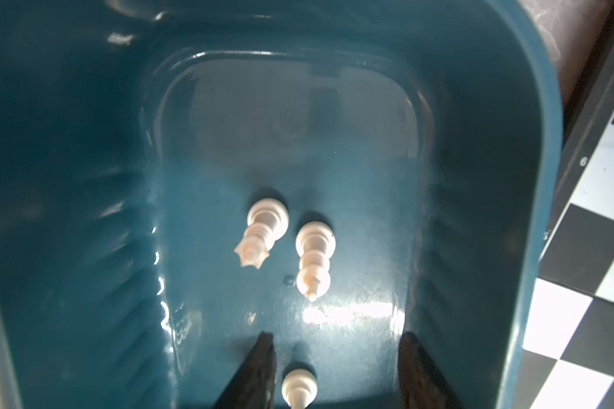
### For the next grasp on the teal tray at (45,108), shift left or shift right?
Hmm, left.

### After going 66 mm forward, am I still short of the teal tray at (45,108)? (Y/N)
N

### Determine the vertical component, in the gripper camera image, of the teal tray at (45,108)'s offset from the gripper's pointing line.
Moving 66 mm up aligns it.

